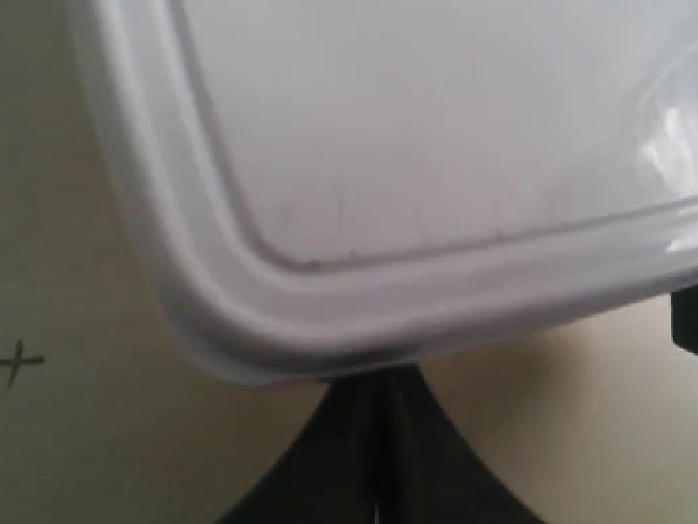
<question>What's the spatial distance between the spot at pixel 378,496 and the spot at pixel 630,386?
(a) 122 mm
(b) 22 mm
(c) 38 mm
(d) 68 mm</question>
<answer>a</answer>
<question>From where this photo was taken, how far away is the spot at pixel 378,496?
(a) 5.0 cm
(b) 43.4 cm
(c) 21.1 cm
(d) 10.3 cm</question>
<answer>d</answer>
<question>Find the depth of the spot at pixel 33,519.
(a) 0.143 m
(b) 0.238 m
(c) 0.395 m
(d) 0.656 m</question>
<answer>a</answer>
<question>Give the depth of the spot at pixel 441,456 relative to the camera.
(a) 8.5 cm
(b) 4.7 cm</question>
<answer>a</answer>
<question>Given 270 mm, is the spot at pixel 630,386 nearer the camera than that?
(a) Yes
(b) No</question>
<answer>a</answer>
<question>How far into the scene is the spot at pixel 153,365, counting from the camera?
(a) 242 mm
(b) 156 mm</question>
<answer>b</answer>
